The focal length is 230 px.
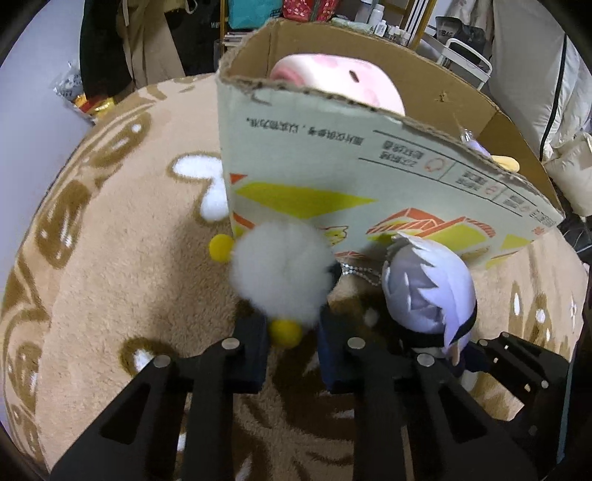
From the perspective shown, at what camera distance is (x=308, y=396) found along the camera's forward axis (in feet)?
0.382

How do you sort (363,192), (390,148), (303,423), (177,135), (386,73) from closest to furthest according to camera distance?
(390,148)
(363,192)
(303,423)
(386,73)
(177,135)

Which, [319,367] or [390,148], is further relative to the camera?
[319,367]

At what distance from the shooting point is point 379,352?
0.073 metres

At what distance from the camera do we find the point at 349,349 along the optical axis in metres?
0.076

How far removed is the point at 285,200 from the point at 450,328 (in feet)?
0.306

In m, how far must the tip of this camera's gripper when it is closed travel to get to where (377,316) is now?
0.061

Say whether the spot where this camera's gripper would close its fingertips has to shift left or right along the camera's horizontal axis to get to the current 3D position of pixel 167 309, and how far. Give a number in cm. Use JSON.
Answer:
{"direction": "left", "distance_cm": 7.7}

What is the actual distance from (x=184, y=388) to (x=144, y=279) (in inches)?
3.62

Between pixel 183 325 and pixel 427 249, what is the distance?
137 mm

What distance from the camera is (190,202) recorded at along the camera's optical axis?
15.4 centimetres

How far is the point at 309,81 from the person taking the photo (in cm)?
7.3

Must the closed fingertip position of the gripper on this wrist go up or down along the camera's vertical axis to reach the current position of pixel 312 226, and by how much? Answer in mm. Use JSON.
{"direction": "up", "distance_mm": 42}

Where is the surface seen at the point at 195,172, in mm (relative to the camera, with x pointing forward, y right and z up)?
(166, -78, 55)

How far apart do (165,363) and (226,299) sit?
0.067 metres

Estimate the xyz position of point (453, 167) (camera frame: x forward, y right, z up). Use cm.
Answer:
(6.2, 5.6, 2.6)

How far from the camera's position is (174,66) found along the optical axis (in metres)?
0.561

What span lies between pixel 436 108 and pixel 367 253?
0.169 m

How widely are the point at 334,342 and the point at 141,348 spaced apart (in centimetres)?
11.7

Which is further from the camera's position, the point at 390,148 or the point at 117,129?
the point at 117,129

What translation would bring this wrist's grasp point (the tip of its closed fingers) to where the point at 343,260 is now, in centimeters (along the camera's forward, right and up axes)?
(1.6, 3.3, 2.2)

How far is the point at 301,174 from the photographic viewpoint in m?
0.078

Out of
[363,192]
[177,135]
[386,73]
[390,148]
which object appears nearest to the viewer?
[390,148]

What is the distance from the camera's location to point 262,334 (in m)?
0.088

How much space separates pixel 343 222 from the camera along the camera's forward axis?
10.6cm

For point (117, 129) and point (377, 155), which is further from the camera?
point (117, 129)

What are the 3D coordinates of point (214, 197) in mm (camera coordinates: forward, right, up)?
(158, -57, 32)
